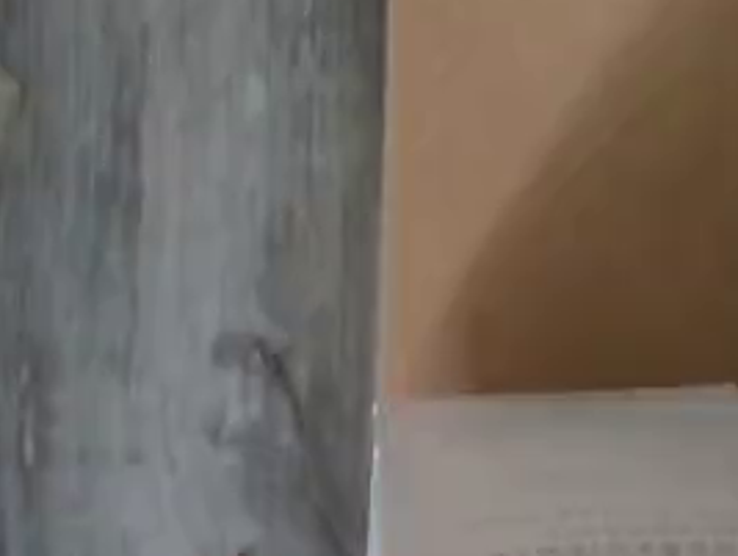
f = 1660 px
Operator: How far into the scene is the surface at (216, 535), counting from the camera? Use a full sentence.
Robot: The photo places the surface at (216, 535) at a depth of 384 mm.
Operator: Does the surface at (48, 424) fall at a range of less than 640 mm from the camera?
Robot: yes
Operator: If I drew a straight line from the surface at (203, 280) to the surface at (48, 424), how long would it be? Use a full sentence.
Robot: Going straight from the surface at (203, 280) to the surface at (48, 424) covers 48 mm.
